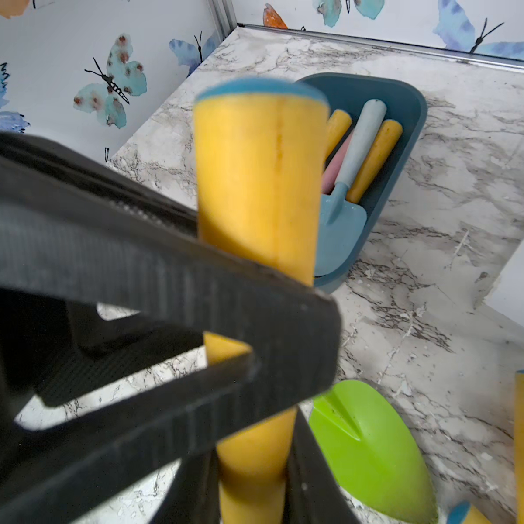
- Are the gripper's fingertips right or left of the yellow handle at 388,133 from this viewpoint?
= left
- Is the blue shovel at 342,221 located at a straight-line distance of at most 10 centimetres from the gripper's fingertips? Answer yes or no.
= no
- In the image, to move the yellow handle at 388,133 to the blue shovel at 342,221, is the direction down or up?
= down
